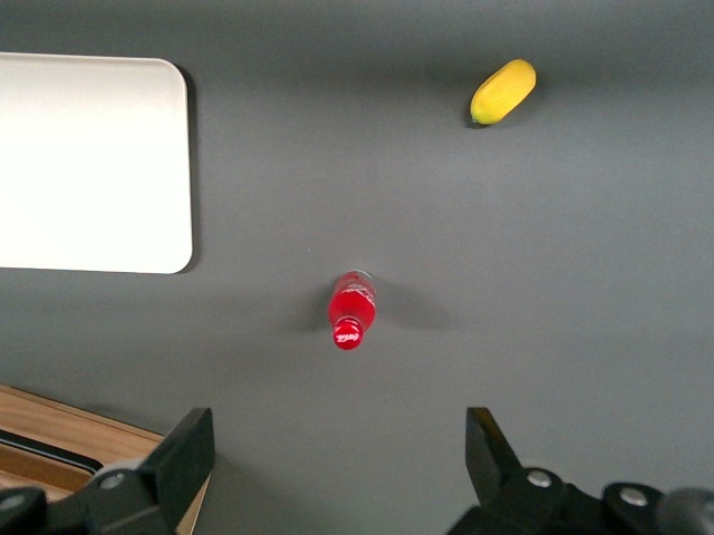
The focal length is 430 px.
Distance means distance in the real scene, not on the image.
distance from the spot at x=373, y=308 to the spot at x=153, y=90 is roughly 38.4 centimeters
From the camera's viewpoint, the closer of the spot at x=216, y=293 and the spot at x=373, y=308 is the spot at x=373, y=308.
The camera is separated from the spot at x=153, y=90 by 53.1 centimeters.
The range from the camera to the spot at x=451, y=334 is 58.9 centimeters.
